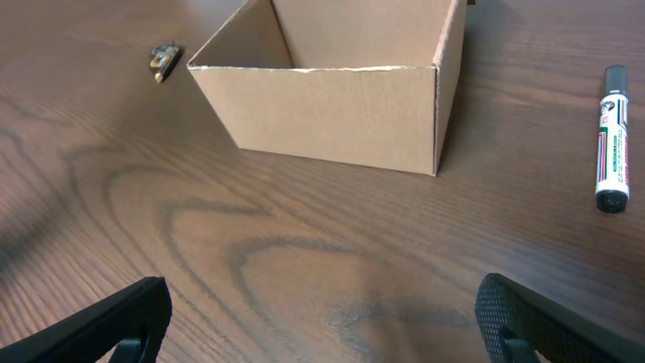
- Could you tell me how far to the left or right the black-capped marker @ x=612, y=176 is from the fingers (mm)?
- I'd say 183 millimeters right.
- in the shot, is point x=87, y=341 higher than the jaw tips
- No.
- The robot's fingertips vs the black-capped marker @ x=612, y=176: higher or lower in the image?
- In the image, the robot's fingertips appear lower than the black-capped marker @ x=612, y=176.
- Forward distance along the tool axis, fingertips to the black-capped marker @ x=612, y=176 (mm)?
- 116 millimeters along the approach axis.
